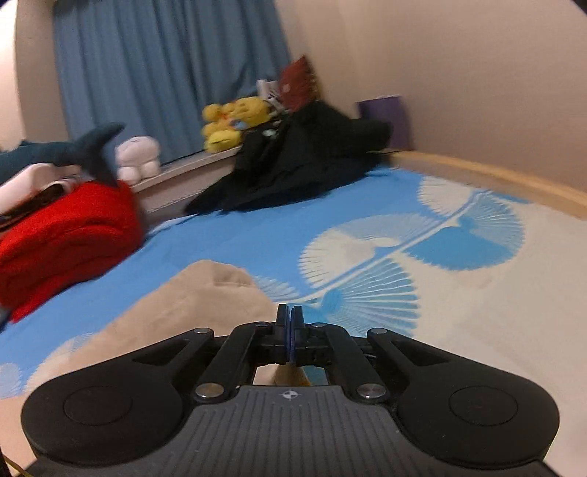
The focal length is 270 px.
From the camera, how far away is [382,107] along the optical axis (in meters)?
1.023

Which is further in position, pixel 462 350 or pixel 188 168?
pixel 188 168

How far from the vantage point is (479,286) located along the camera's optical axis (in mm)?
288

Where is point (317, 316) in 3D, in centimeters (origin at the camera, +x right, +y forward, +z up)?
(3.1, 33.1, -8.4)

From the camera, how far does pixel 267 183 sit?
78.4 cm

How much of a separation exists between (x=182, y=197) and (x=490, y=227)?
1110 millimetres

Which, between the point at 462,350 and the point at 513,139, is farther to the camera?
the point at 513,139

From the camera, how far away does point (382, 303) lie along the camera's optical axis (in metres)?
0.319

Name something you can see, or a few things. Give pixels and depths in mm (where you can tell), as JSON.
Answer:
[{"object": "garment", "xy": [191, 297]}, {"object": "white plush", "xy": [138, 158], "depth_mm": 1049}]

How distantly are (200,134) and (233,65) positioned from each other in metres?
0.567

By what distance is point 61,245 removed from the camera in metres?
0.535

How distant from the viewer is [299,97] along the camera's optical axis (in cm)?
117.0

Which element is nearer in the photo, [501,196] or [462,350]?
[462,350]

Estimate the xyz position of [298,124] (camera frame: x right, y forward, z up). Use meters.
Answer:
(0.018, 0.768, 0.367)

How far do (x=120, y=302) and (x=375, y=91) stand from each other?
1346 mm

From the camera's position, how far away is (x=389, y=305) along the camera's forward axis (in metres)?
0.313

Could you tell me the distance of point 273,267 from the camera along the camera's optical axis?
1.510 feet

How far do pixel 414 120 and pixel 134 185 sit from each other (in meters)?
1.267
